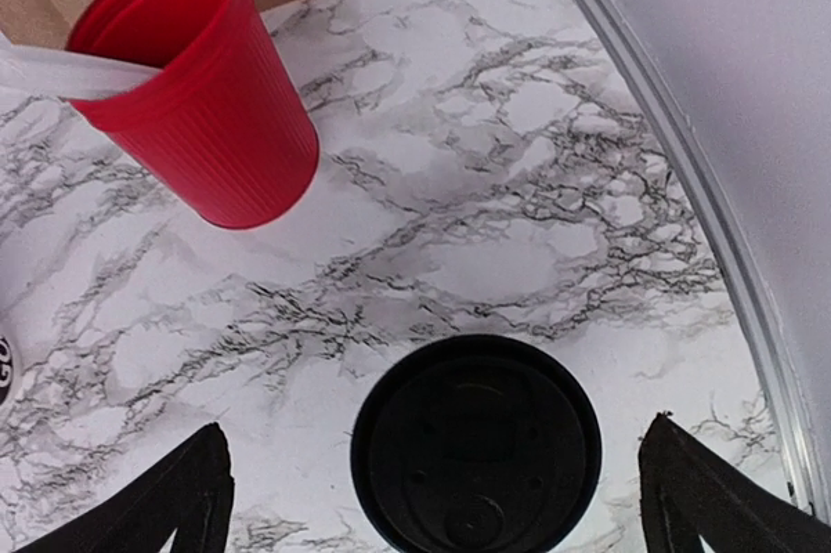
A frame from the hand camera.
If the arm reached for the image centre instead of the cup, which way would it need to shift to reach the cup, right or left?
Answer: left
With y measured upward from the image's bottom edge, which of the black round lid or the cup comes first when sorting by y descending?
Answer: the cup
Which side of the cup, right or left as the camera sees it, would you poke so that it slides closer to the black round lid?
Answer: left
Would the camera flash's light be stronger by the time it reached the cup than at the black round lid?
Answer: no
If the black round lid and the cup swapped places, would the black round lid end up closer to the camera than it is now?
Answer: no
